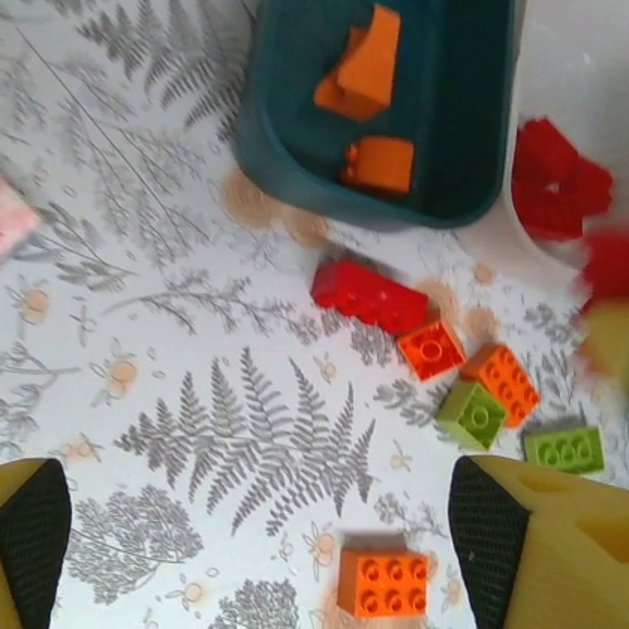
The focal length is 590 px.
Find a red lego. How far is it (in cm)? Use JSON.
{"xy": [348, 288], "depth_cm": 33.5}
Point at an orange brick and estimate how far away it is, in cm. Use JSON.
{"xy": [381, 583], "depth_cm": 32.5}
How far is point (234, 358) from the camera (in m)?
0.335
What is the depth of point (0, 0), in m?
0.319
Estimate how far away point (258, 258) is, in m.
0.352
